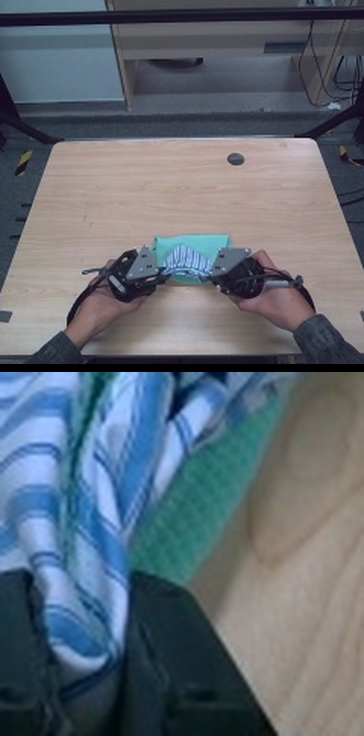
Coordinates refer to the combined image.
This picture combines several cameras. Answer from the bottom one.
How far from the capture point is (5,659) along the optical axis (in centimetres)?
7.8

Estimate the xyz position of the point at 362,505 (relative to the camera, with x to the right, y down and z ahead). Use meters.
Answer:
(0.032, -0.009, 0.164)

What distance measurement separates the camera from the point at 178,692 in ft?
0.252

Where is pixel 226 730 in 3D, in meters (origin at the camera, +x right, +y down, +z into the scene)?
(0.004, 0.016, 0.076)

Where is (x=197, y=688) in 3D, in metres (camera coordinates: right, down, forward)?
(0.001, 0.013, 0.078)

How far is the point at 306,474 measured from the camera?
6.54 inches

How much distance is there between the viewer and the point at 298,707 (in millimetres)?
142

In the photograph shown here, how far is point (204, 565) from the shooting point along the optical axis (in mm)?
152

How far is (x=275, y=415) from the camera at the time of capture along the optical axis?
0.171 metres

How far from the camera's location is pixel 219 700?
0.251ft

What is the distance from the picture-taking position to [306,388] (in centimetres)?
17.7

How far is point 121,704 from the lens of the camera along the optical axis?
91 mm
